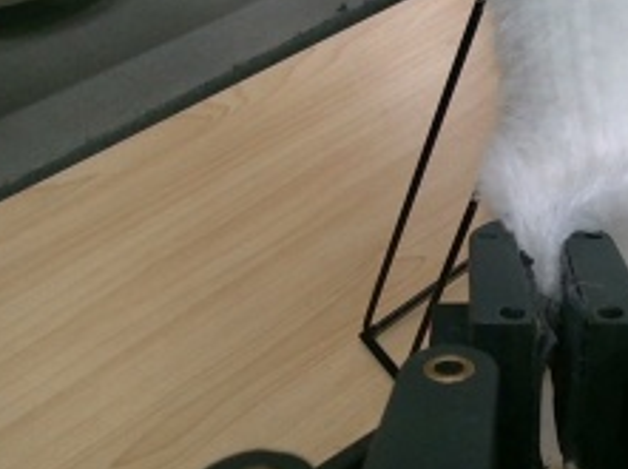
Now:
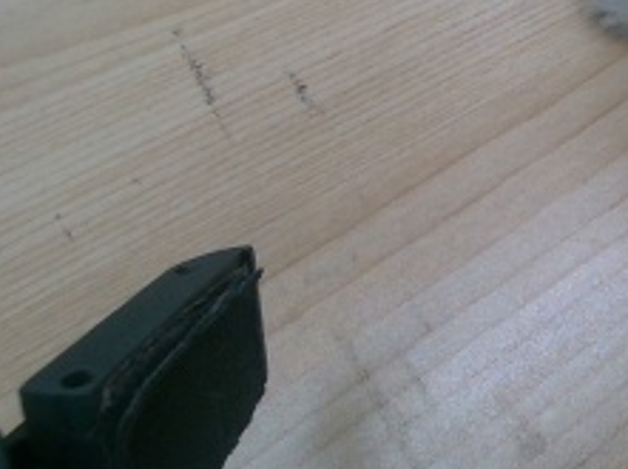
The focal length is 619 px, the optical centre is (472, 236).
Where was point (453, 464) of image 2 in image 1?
out of view
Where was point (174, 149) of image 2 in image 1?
out of view
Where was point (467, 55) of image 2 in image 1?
out of view
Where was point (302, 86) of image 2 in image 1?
out of view
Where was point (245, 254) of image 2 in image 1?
on the gripper
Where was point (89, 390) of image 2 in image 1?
on the gripper
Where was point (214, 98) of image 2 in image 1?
out of view
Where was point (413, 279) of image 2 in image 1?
out of view
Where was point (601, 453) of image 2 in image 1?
out of view
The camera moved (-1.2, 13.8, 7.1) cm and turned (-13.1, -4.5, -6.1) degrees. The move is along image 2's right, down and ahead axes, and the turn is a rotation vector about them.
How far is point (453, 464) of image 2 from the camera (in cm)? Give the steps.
In image 1: out of view, so can't triangulate
Estimated depth ≈ 12.1 cm
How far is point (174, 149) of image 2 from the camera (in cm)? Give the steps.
In image 1: out of view, so can't triangulate
Estimated depth ≈ 15.2 cm
